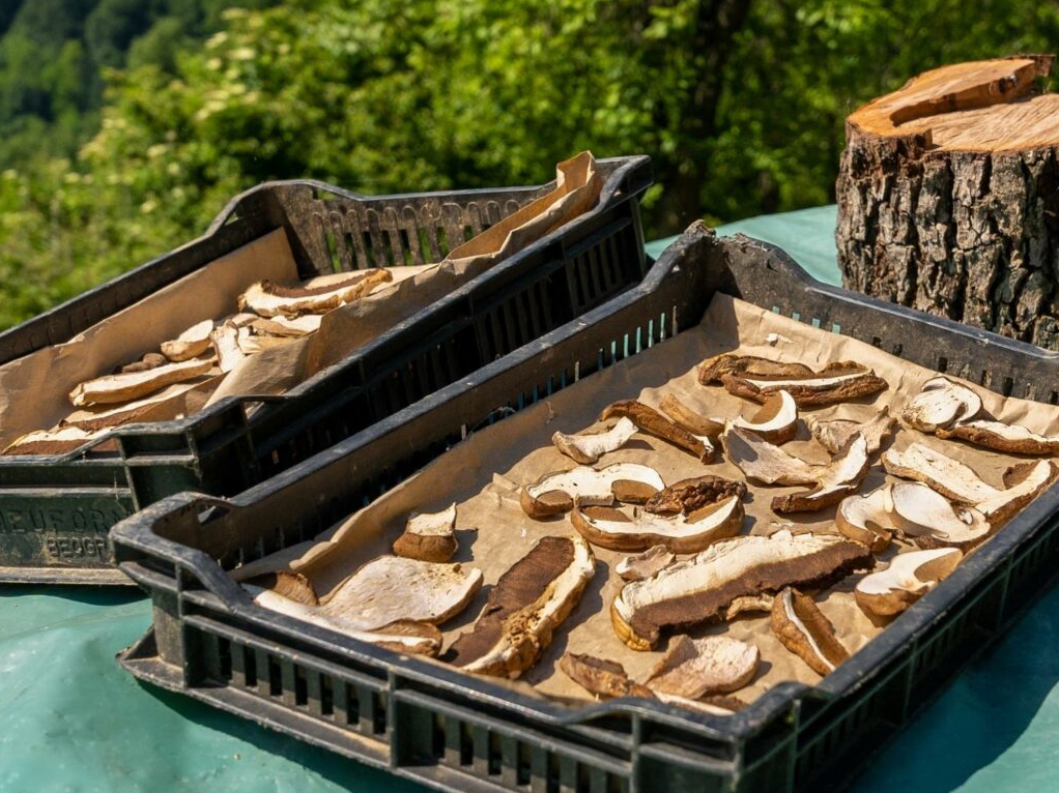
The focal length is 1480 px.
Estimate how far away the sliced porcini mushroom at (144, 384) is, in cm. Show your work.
Edges: (69, 398), (217, 368)
Physical size ≈ 31.2 cm
Apparent size = √((217 − 69)² + (398 − 368)²) = 151 px
Distance = focal length × physical size ÷ apparent size = 1480 × 31.2 ÷ 151 = 305.8 cm
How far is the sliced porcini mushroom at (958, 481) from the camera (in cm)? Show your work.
Edges: (882, 457), (1052, 479)
Physical size ≈ 28.3 cm
Apparent size = √((1052 − 882)² + (479 − 457)²) = 171 px
Distance = focal length × physical size ÷ apparent size = 1480 × 28.3 ÷ 171 = 244.9 cm
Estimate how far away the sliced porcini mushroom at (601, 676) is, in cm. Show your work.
Edges: (559, 668), (636, 686)
Physical size ≈ 10.9 cm
Apparent size = √((636 − 559)² + (686 − 668)²) = 79 px
Distance = focal length × physical size ÷ apparent size = 1480 × 10.9 ÷ 79 = 204.2 cm
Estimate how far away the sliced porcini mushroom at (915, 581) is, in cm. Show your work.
Edges: (867, 616), (959, 549)
Physical size ≈ 16.8 cm
Apparent size = √((959 − 867)² + (616 − 549)²) = 114 px
Distance = focal length × physical size ÷ apparent size = 1480 × 16.8 ÷ 114 = 218.1 cm
